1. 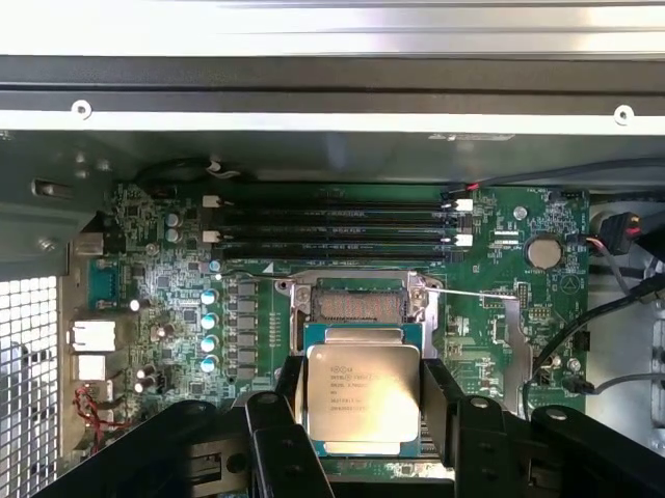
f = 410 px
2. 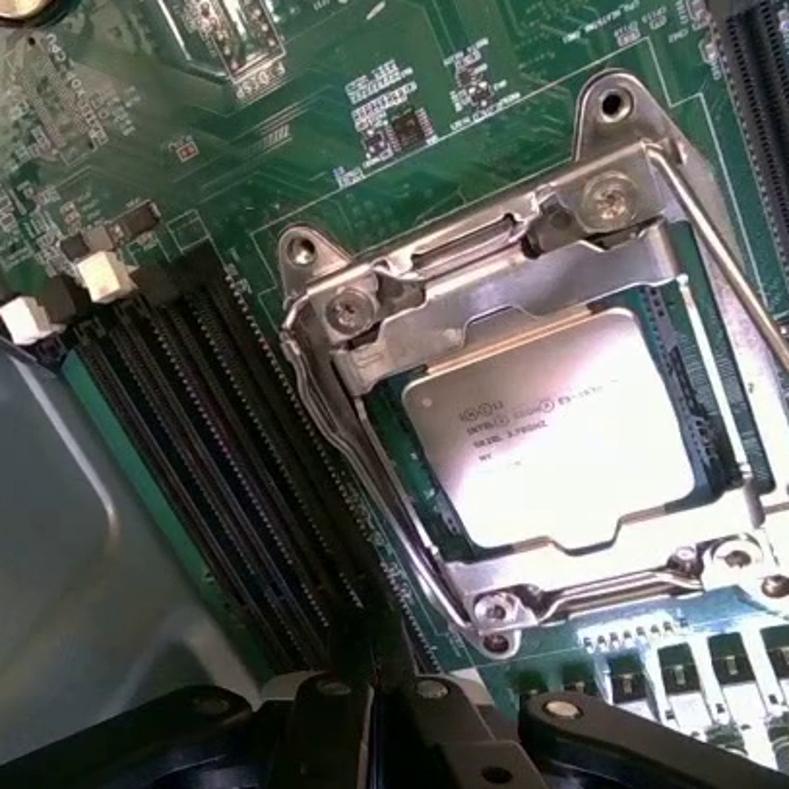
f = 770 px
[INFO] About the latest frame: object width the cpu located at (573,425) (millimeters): 43
